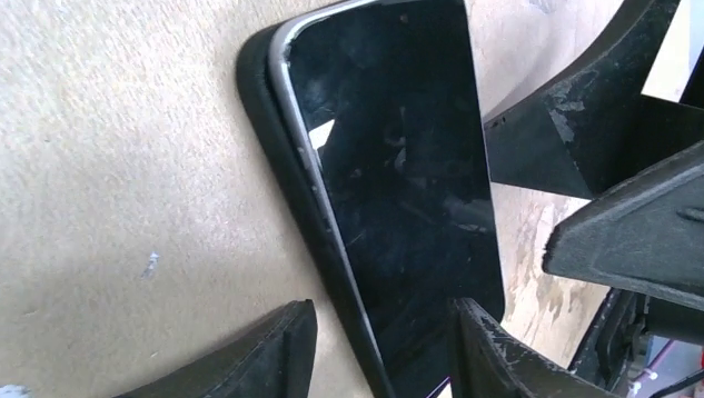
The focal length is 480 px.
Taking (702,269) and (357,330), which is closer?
(702,269)

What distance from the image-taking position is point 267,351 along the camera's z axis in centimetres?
10.0

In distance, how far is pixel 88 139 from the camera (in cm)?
11.0

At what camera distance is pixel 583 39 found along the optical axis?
29.2cm

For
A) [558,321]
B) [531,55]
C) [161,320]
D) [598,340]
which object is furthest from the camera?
[598,340]

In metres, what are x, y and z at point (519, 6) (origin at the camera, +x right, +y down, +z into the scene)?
(0.083, -0.095, 0.234)

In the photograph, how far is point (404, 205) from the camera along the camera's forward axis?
0.157m

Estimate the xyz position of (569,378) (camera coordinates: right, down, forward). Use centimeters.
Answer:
(3.9, 3.2, 8.1)

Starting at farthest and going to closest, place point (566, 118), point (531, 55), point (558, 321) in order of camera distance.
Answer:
point (558, 321) > point (531, 55) > point (566, 118)

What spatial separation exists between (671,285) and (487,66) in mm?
132

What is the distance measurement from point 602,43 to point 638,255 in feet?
0.374

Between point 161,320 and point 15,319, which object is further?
point 161,320

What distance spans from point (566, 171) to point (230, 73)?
14.4cm

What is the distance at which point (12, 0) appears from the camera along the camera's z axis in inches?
3.96

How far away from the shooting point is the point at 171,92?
4.79 inches

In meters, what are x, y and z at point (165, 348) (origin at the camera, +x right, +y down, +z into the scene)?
(-0.047, 0.038, 0.124)

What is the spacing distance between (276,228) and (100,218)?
0.152 feet

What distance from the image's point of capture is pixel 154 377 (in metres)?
0.122

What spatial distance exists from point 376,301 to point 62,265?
0.291 ft

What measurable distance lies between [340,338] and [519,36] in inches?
6.79

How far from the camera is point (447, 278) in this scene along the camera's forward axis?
0.589 feet

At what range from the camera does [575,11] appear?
279 mm
